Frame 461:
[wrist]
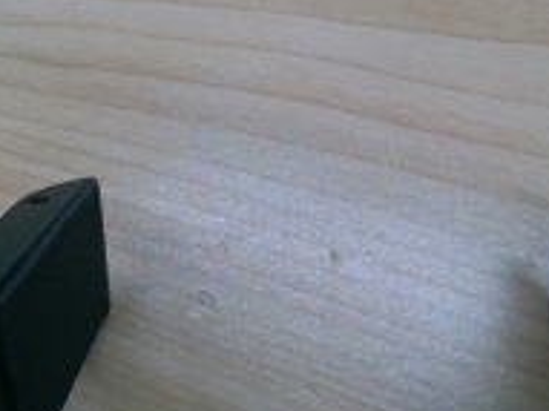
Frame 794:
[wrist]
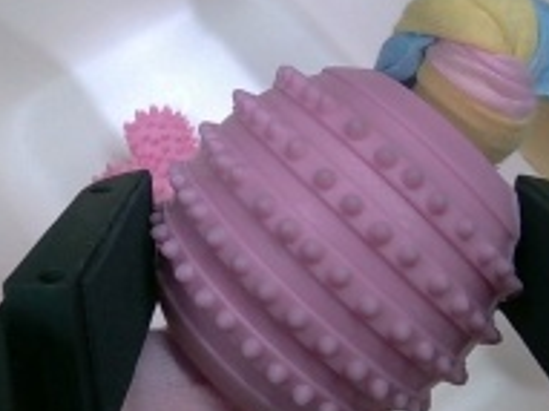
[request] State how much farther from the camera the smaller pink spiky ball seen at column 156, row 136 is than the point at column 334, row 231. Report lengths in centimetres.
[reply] around 16.7 centimetres
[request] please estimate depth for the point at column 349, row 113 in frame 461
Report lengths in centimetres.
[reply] around 11.8 centimetres
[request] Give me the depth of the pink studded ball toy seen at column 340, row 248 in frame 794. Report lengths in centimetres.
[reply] around 8.2 centimetres
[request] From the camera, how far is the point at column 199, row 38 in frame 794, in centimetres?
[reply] around 30.2 centimetres
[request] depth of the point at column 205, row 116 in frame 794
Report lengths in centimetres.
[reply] around 28.7 centimetres
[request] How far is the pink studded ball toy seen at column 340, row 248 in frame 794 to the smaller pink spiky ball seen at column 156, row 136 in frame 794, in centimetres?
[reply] around 17.9 centimetres
